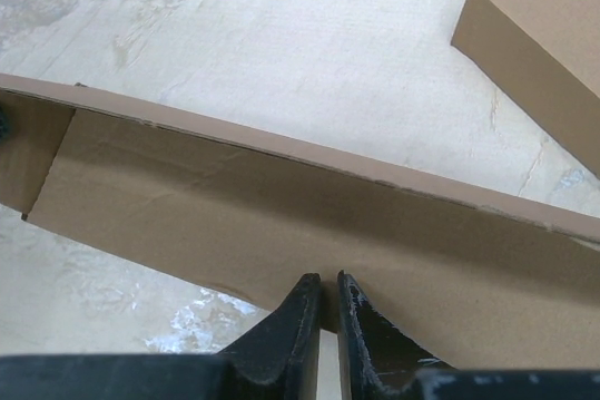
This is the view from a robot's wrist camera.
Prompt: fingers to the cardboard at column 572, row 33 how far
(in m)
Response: 0.256 metres

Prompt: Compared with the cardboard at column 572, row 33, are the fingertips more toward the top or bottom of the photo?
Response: bottom

